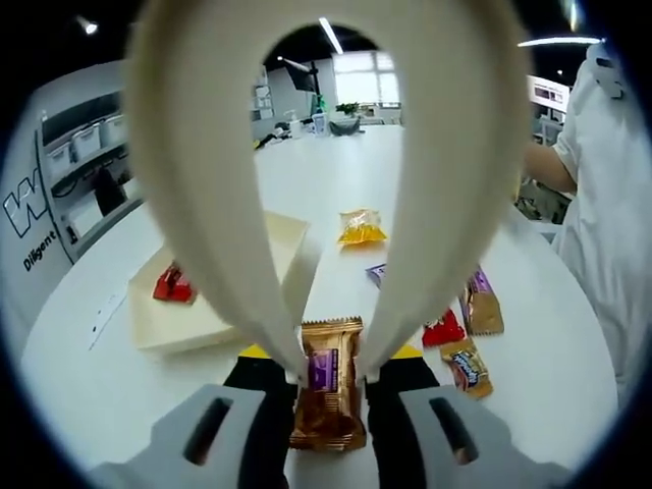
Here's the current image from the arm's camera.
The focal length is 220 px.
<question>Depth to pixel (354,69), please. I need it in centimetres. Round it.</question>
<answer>351 cm.</answer>
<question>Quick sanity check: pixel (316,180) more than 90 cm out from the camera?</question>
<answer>Nope.</answer>
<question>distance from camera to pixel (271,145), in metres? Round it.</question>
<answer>1.10 m.</answer>
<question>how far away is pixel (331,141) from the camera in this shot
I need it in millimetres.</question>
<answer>897 mm.</answer>
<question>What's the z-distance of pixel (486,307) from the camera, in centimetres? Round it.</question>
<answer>12 cm.</answer>
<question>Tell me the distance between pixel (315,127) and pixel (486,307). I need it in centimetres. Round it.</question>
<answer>121 cm.</answer>
